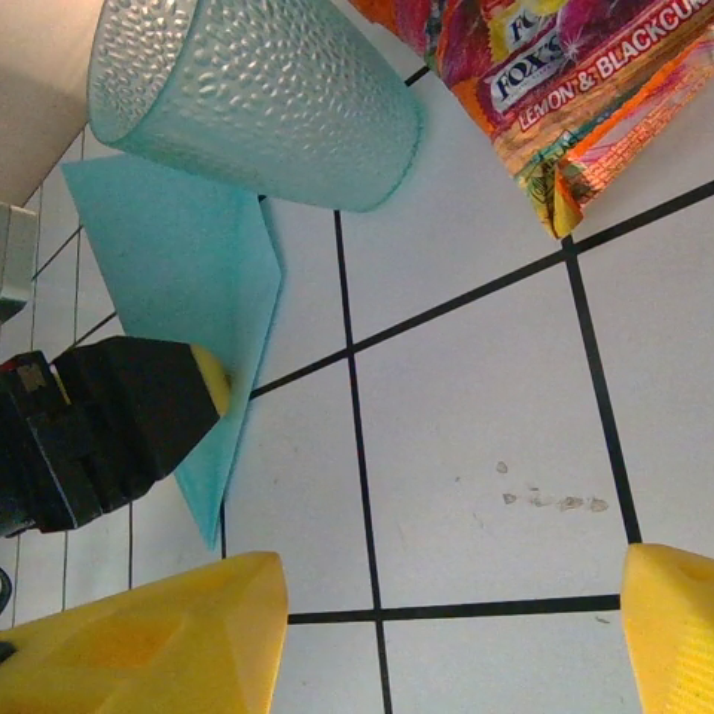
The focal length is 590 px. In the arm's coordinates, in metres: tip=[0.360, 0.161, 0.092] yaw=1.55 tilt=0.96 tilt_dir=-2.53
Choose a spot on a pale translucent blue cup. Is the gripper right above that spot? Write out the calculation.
Pale translucent blue cup: pixel (261, 95)
Going straight down, the gripper lands at: (648, 551)
Offset right in the picture ≈ -0.065 m
Offset up in the picture ≈ 0.126 m
Picture right, in the arm's axes = (cos(yaw), sin(yaw)) = (cos(1.55), sin(1.55)) = (0.021, 1.000)
Picture up, in the arm's axes = (-sin(yaw), cos(yaw)) = (-1.000, 0.021)
Move = offset right * picture right + offset up * picture up = -0.065 * (0.021, 1.000) + 0.126 * (-1.000, 0.021) = (-0.127, -0.062) m
Target = tip + move = (0.360, 0.161) + (-0.127, -0.062) = (0.233, 0.099) m
Distance to move = sqrt((-0.127)^2 + (-0.062)^2) = 0.141 m
Lined up (within 0.02 m)? 0.141 >= 0.02, so no
